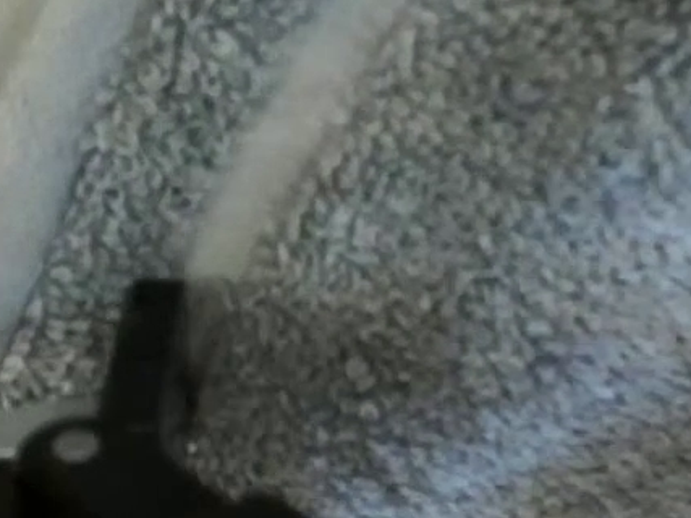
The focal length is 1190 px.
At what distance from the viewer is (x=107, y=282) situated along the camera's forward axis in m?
0.16

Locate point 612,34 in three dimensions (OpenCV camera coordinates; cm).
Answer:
(3.2, -2.7, 14.4)

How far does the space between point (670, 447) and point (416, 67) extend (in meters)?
0.06

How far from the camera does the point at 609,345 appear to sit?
15.8 centimetres

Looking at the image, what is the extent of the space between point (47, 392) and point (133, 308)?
0.080 feet

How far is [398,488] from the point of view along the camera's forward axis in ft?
0.55

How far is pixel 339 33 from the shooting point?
146 mm

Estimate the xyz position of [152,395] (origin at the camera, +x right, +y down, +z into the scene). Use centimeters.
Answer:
(-2.0, 1.4, 12.4)

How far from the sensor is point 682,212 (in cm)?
15.0

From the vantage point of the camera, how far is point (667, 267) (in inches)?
6.03

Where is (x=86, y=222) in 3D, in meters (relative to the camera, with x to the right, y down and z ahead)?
(-0.034, -0.005, 0.155)

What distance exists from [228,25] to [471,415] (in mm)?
61

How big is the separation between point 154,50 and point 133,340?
0.119ft

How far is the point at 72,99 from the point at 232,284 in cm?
3.2

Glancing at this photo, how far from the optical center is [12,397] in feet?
0.53

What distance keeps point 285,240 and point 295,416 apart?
0.03 m

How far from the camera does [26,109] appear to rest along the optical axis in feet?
0.49

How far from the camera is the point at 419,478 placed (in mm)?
166
